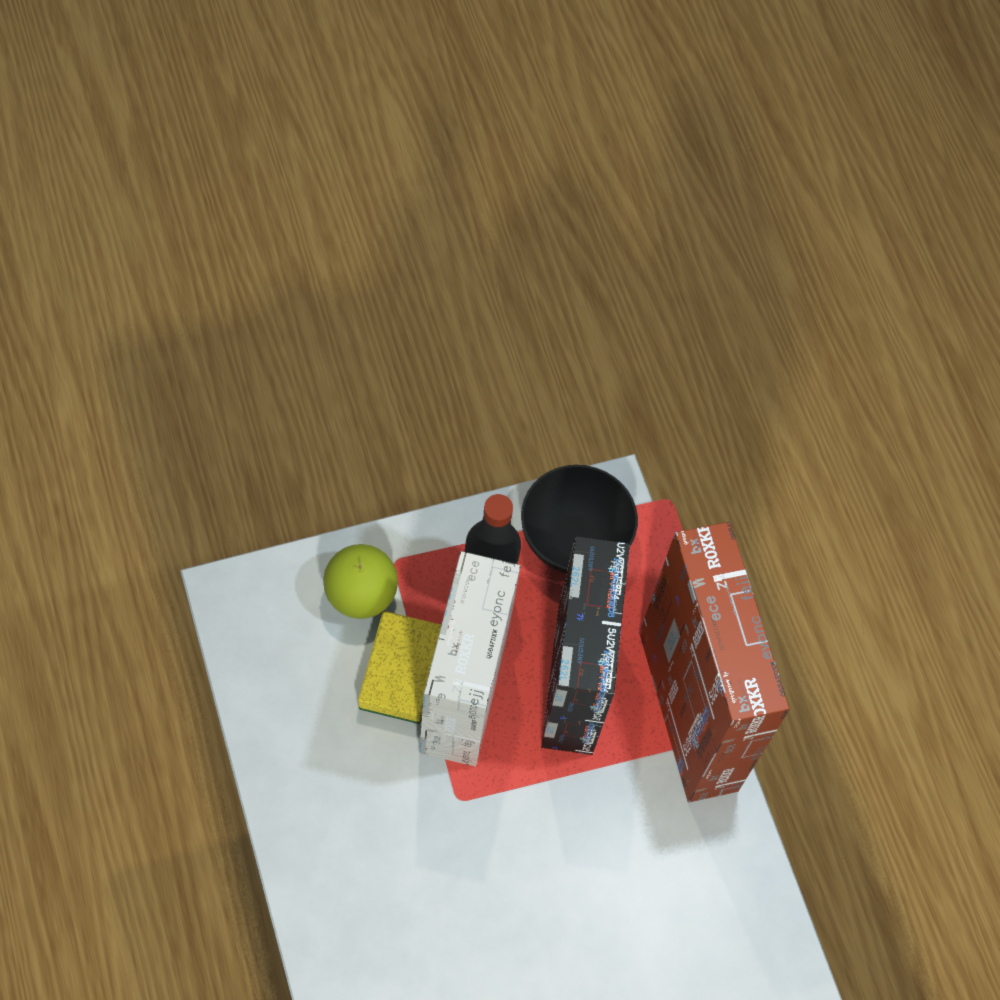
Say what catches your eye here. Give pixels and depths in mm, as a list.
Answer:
- box (468, 658): 1877 mm
- bowl (575, 512): 2168 mm

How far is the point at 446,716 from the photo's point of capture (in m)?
1.91

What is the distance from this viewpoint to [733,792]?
2037 mm

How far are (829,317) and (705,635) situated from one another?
131.7 cm

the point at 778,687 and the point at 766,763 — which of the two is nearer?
the point at 778,687

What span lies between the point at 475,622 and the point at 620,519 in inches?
12.53

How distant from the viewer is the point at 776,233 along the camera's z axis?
308.2cm

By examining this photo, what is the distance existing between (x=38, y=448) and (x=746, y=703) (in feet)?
4.69

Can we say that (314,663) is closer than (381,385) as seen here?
Yes

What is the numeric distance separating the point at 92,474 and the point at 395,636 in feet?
3.04

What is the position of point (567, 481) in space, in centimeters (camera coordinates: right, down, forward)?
(7.8, -2.1, 215.4)

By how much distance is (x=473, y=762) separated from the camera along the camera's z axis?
79.59 inches

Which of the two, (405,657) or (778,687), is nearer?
(778,687)

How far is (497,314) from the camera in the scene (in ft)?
9.78

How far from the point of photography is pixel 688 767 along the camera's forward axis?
6.548 feet

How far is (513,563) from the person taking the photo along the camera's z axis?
2.00 m

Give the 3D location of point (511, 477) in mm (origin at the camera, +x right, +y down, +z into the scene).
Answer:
(18, -35, 2858)

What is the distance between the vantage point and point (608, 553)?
1929 mm
